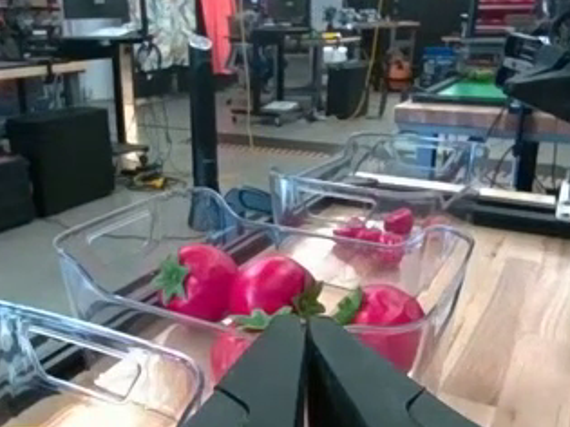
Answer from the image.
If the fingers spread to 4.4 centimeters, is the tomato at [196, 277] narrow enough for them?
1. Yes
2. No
2
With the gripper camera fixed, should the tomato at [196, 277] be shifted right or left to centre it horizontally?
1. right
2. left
1
